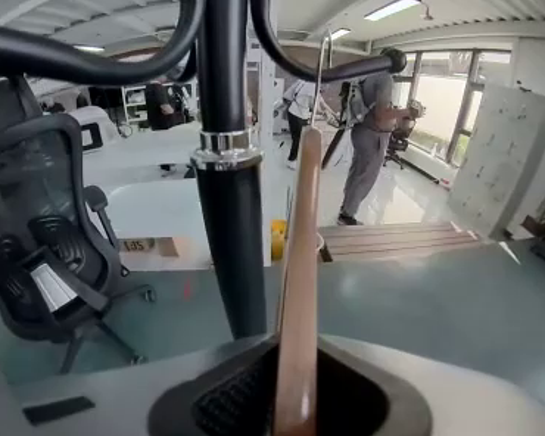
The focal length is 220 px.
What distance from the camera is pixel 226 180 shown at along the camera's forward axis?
160 mm

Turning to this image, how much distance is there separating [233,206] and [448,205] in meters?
3.655

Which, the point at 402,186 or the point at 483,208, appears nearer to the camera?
the point at 483,208

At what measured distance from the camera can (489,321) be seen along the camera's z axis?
93.3cm

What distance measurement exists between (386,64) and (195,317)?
124.6 centimetres

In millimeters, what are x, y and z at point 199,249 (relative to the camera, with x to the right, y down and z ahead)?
(-558, 238, 1658)

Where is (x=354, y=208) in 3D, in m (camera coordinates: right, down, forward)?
(0.846, -0.104, 2.207)

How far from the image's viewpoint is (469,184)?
2369mm

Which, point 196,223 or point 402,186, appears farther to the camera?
point 402,186

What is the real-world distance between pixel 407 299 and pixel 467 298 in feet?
1.605

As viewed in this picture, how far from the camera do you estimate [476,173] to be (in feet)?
7.365

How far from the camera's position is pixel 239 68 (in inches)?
5.17

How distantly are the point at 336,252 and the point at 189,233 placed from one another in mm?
1090

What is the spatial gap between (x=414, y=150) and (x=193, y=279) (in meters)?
4.613

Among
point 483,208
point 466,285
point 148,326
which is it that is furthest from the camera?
point 483,208

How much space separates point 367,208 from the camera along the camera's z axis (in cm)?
260.0

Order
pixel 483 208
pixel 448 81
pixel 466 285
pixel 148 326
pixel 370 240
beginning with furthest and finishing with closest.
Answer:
pixel 448 81 > pixel 483 208 > pixel 370 240 > pixel 466 285 > pixel 148 326

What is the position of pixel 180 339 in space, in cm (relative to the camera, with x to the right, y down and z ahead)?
(-46.2, 59.1, 97.8)

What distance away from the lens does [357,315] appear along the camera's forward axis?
3.550ft

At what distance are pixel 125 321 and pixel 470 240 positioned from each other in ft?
9.770

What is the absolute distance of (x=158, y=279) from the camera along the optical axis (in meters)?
1.298

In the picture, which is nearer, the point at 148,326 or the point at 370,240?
the point at 148,326

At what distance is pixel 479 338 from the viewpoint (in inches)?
33.90
